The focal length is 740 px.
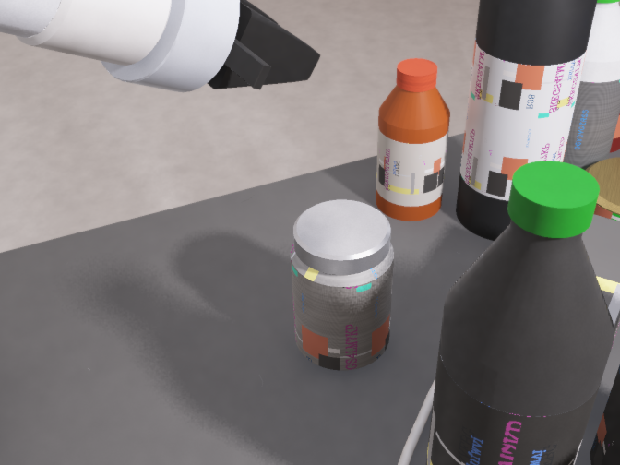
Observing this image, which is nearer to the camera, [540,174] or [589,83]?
[540,174]

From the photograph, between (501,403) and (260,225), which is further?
(260,225)

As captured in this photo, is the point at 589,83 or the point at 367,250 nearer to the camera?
the point at 367,250

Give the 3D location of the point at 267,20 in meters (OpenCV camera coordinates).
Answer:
(-0.023, -0.115, 0.401)

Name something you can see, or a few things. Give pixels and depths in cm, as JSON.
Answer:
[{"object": "jar", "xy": [341, 284], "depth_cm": 42.8}, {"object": "bottle", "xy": [412, 144], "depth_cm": 55.9}]

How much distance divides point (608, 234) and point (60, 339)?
1.216 ft

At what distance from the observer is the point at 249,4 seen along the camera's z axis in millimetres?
456

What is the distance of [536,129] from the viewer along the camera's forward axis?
0.52m

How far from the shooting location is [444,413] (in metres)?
0.32

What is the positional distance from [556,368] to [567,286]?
0.03m

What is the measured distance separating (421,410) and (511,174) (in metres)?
0.19

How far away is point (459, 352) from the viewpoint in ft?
0.96

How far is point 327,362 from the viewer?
1.543 feet

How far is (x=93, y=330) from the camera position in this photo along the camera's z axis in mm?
516

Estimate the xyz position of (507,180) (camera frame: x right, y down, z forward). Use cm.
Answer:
(14.6, -3.9, 54.4)

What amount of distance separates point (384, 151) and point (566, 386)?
0.33 m

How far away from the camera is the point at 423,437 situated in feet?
1.43

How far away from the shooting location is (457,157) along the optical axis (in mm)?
677
